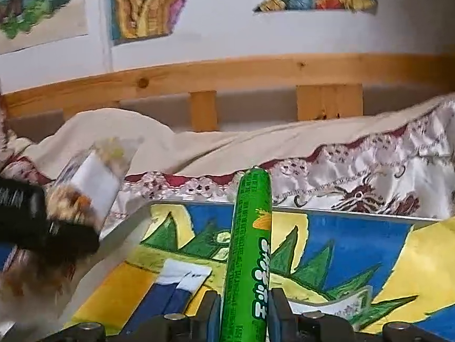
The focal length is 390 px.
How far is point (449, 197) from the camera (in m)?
0.410
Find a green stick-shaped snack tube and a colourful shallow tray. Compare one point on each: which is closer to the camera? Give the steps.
Green stick-shaped snack tube: pixel (246, 290), depth ≈ 13.8 cm
Colourful shallow tray: pixel (345, 232), depth ≈ 36.2 cm
Compare the depths: 13.8 < 36.2
Closer: green stick-shaped snack tube
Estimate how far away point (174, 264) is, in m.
0.357
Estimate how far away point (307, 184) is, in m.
0.523
